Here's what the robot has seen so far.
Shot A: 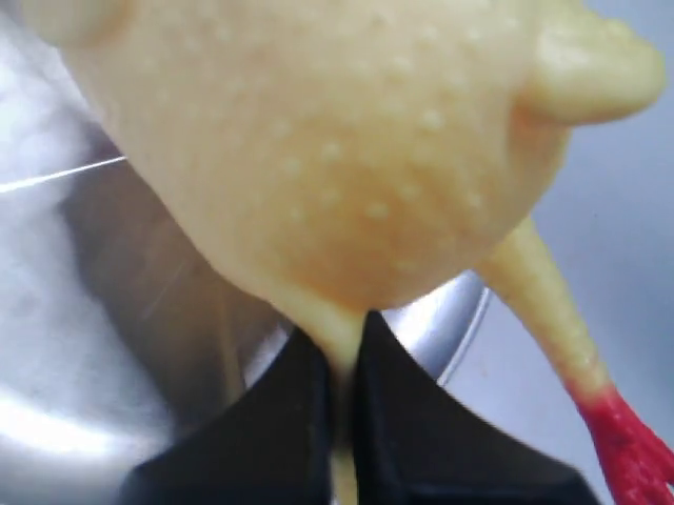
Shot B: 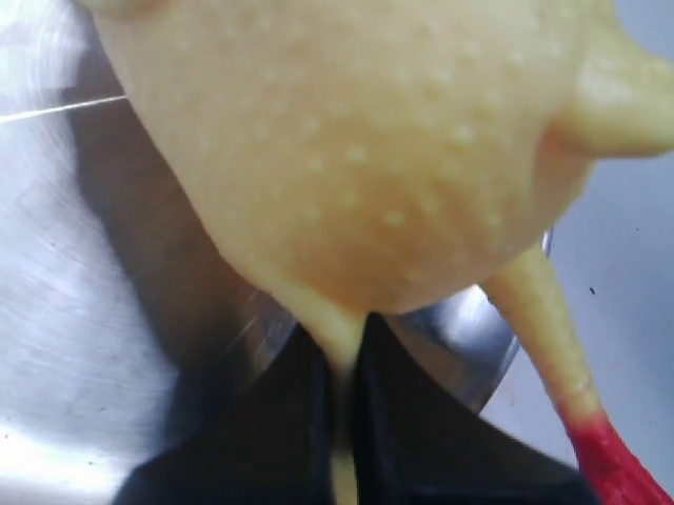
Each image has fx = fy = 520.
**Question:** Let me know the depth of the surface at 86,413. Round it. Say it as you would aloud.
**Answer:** twelve centimetres

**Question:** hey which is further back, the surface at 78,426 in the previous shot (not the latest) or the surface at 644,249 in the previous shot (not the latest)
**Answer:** the surface at 644,249 in the previous shot (not the latest)

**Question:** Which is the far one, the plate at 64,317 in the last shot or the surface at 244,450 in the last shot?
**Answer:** the plate at 64,317 in the last shot

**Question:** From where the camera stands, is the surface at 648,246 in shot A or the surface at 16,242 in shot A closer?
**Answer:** the surface at 16,242 in shot A

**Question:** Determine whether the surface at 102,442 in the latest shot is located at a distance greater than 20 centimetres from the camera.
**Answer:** no

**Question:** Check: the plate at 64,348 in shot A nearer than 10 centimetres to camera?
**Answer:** no

